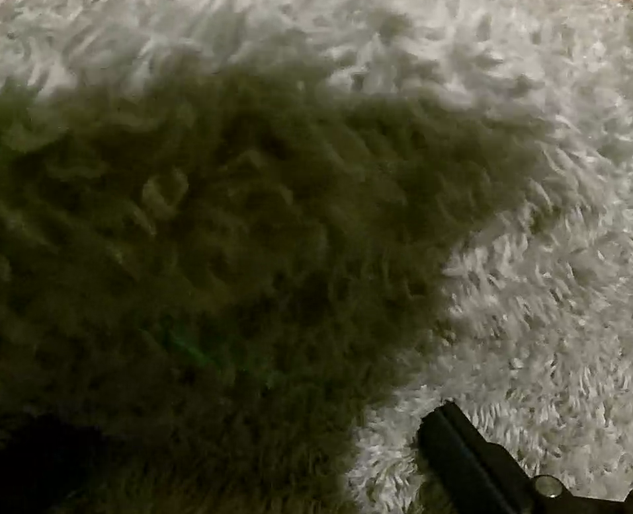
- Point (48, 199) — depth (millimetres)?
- 62 mm
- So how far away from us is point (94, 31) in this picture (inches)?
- 2.6 in
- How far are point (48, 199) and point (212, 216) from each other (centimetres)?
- 3.2 cm
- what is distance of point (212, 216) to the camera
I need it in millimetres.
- 72 mm
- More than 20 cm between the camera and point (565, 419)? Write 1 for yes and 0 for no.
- 0
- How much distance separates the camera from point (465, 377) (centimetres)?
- 10.1 cm
